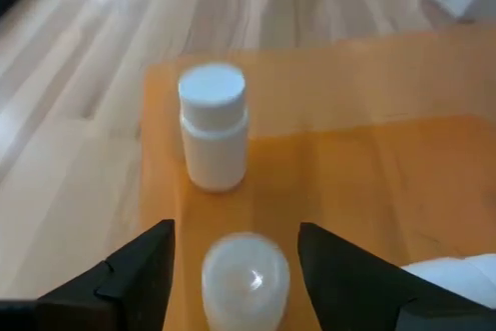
[request] What's the depth to the cap seen at (x=213, y=81), in cm? Tell me briefly.
[reply] About 17.3 cm.
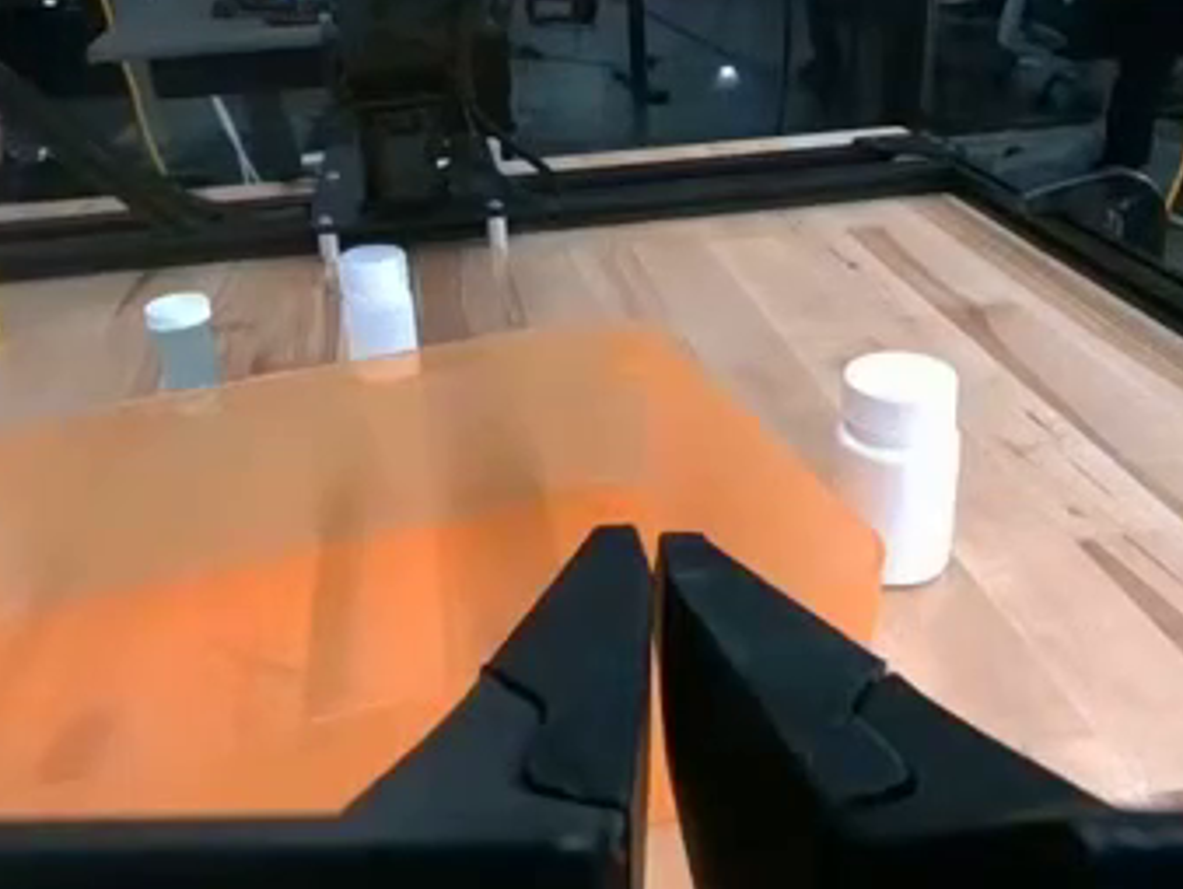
[request] What's the depth to the bottle seen at (x=897, y=404), in cm? Tell me briefly.
[reply] About 35.2 cm.
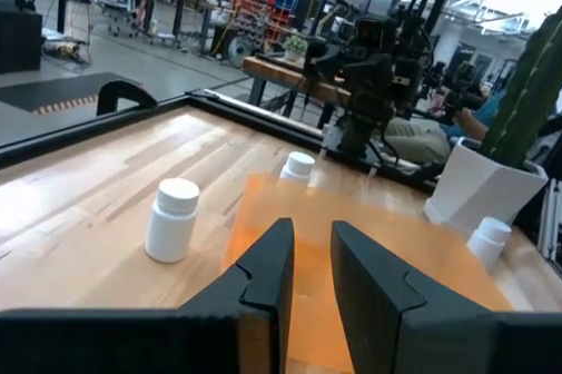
[request] What's the depth to the bottle seen at (x=175, y=203), in cm? Tell me briefly.
[reply] About 30.7 cm.
